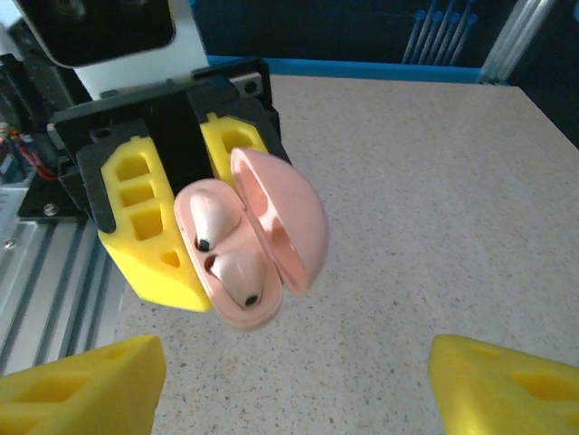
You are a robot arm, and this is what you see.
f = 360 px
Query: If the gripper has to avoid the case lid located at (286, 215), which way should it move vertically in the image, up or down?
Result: Down.
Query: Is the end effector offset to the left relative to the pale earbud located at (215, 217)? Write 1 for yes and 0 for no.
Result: 0
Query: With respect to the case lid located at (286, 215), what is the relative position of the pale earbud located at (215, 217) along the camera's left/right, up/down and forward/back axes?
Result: Left: 2.0 cm; down: 0.0 cm; forward: 0.8 cm.
